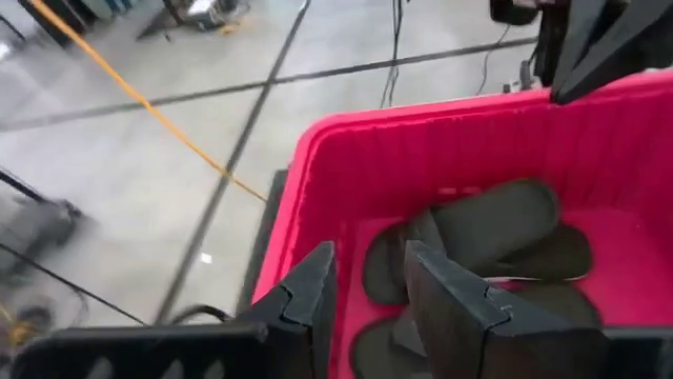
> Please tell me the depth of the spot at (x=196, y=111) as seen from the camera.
2.61 meters.
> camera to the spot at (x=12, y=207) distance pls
2.24 meters.
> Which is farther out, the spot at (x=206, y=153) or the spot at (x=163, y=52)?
The spot at (x=163, y=52).
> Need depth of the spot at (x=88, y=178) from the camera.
2.42 meters.
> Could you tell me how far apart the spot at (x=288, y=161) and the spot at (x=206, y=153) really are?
0.64 meters.
